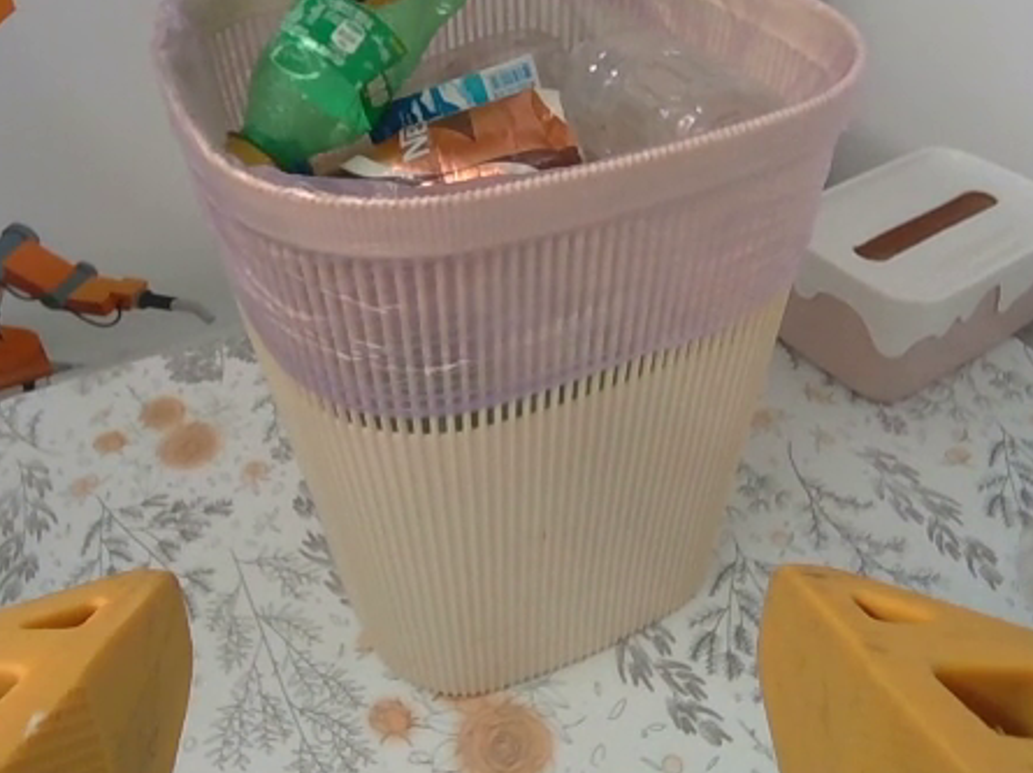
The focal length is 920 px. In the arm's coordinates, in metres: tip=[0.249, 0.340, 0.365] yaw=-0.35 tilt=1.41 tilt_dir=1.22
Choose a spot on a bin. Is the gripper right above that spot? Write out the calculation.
Bin: at (516, 370)
Spot straight below the gripper: below the picture
Offset right in the picture ~ 0.010 m
Offset up in the picture ~ 0.178 m
Picture right, in the arm's axes = (cos(yaw), sin(yaw)) = (cos(-0.35), sin(-0.35)) = (0.939, -0.343)
Picture up, in the arm's axes = (-sin(yaw), cos(yaw)) = (0.343, 0.939)
Move = offset right * picture right + offset up * picture up = 0.010 * (0.939, -0.343) + 0.178 * (0.343, 0.939) = (0.070, 0.164) m
New position = tip + move = (0.249, 0.340) + (0.070, 0.164) = (0.319, 0.504) m
Distance to move = sqrt(0.070**2 + 0.164**2) = 0.178 m
Lined up (within 0.02 m)? 0.178 >= 0.02, so no
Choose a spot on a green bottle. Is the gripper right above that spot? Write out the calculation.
Green bottle: at (340, 56)
Spot straight below the gripper: below the picture
Offset right in the picture ~ -0.055 m
Offset up in the picture ~ 0.307 m
Picture right, in the arm's axes = (cos(yaw), sin(yaw)) = (cos(-0.35), sin(-0.35)) = (0.939, -0.343)
Picture up, in the arm's axes = (-sin(yaw), cos(yaw)) = (0.343, 0.939)
Move = offset right * picture right + offset up * picture up = -0.055 * (0.939, -0.343) + 0.307 * (0.343, 0.939) = (0.054, 0.307) m
New position = tip + move = (0.249, 0.340) + (0.054, 0.307) = (0.303, 0.647) m
Distance to move = sqrt(0.054**2 + 0.307**2) = 0.312 m
Lined up (within 0.02 m)? 0.312 >= 0.02, so no
